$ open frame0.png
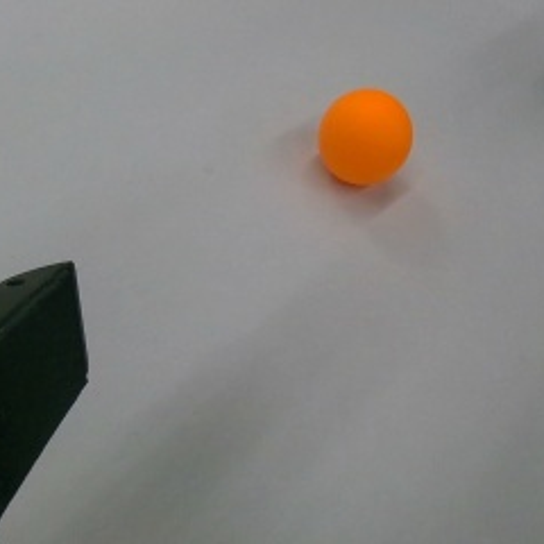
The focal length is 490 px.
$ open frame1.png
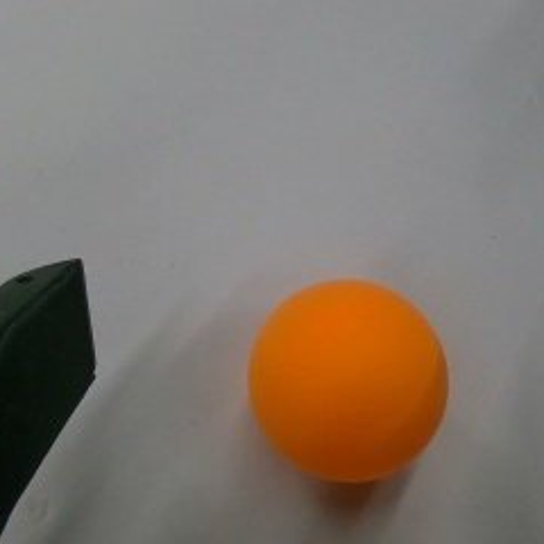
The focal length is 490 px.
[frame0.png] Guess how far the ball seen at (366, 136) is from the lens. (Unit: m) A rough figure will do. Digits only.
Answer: 0.20
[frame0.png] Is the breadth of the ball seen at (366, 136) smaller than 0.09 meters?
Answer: yep
